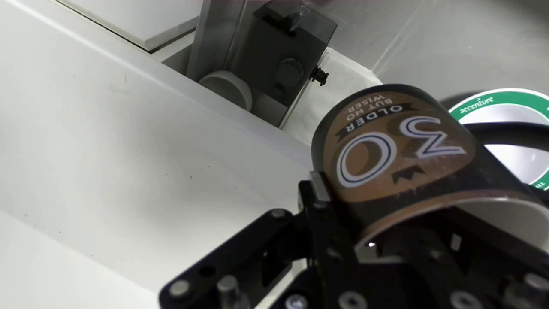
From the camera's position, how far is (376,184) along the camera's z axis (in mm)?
119

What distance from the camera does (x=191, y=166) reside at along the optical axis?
385 mm

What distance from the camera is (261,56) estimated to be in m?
0.321

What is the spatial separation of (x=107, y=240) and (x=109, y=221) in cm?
7.5

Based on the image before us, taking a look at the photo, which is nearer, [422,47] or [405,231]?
[405,231]

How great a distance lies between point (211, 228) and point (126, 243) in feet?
0.783

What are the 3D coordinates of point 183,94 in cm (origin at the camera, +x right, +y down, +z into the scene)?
(-9.5, -6.6, 32.3)

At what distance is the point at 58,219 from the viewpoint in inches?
24.10

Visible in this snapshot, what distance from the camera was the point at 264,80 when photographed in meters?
0.335

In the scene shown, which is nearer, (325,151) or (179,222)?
(325,151)

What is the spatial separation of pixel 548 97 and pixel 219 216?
0.447 m

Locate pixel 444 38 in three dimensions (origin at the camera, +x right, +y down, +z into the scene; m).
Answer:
(0.229, -0.151, 0.384)

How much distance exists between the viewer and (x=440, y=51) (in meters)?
0.393

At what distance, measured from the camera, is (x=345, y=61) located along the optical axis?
0.425 m

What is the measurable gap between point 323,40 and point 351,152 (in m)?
0.249

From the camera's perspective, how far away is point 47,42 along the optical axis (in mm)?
336

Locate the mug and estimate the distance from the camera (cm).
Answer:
(394,146), 12.6 cm

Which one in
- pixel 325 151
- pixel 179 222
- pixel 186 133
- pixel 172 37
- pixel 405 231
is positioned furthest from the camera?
pixel 179 222
